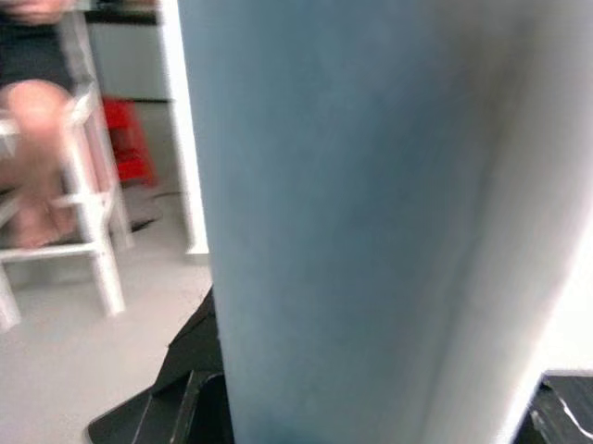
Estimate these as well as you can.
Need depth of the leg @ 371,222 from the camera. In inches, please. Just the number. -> 2.2
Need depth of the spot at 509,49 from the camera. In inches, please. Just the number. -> 1.9
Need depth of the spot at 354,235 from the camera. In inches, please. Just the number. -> 2.3
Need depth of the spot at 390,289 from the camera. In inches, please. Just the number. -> 2.4
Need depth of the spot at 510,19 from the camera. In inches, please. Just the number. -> 1.9
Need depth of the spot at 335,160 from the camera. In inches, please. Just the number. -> 2.1
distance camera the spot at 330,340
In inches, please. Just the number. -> 2.4
